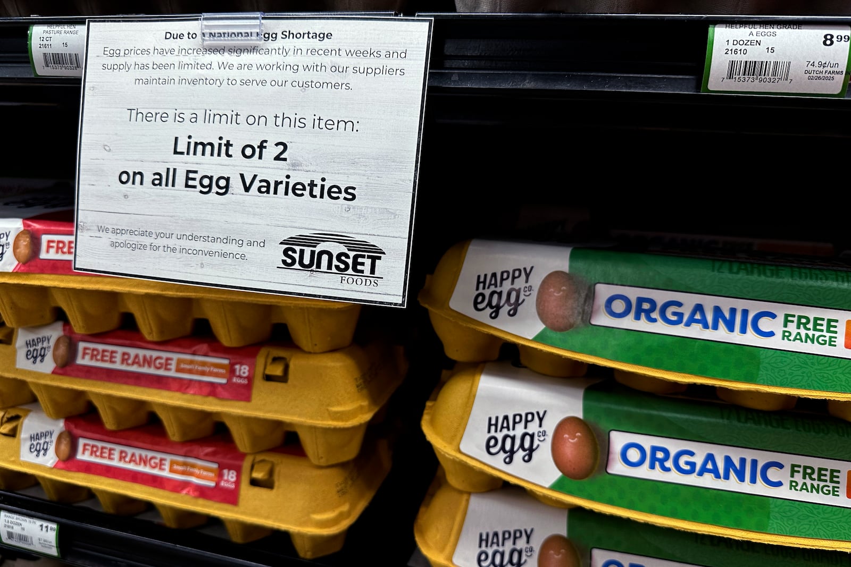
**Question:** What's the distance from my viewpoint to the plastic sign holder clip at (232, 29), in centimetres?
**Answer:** 27.1 cm

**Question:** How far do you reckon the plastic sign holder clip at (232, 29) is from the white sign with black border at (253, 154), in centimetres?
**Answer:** 5.2 cm

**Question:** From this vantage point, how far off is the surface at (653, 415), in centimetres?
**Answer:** 29.7 cm

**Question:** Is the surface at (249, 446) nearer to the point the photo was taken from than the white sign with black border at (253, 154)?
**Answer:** no

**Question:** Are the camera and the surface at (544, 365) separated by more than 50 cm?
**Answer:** no

